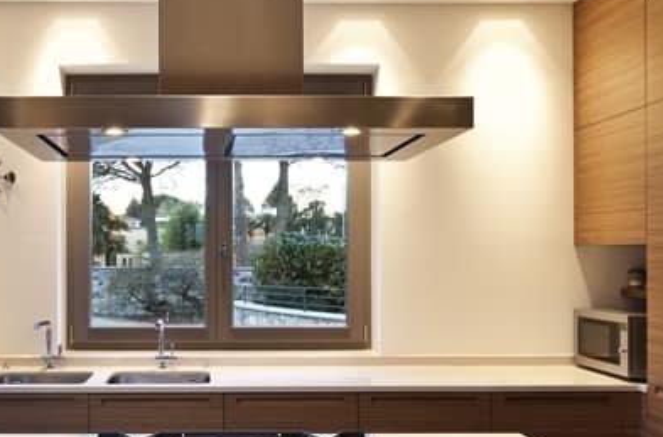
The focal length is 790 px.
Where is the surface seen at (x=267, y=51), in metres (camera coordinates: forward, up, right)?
(1.97, 0.40, -0.16)

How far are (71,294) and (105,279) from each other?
0.63ft

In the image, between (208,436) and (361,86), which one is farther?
(361,86)

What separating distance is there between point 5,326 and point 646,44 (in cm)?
327

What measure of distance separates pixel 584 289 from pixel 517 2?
151cm

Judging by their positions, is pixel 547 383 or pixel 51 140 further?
pixel 547 383

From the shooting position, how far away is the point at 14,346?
151 inches

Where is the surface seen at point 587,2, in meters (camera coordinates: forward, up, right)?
(4.21, 1.05, 1.24)

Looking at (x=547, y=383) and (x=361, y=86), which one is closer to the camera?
(x=547, y=383)

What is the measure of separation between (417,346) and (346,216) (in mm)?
780

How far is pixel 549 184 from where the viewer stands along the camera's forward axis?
14.1ft

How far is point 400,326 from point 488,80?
134 centimetres

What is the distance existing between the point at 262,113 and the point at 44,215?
2.48 m

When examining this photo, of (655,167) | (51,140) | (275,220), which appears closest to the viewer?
(51,140)

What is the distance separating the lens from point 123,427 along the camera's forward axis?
331 cm

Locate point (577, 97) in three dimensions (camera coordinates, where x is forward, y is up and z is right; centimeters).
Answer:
(429, 60, 123)

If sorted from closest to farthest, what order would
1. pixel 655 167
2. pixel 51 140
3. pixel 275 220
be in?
pixel 51 140, pixel 655 167, pixel 275 220

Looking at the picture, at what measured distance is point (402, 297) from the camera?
416 centimetres

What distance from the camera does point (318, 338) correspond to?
13.7 ft

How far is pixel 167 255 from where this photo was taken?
13.6ft

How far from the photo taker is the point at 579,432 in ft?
11.8

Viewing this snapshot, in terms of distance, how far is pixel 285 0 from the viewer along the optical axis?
200 cm

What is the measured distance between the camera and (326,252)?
4263 mm
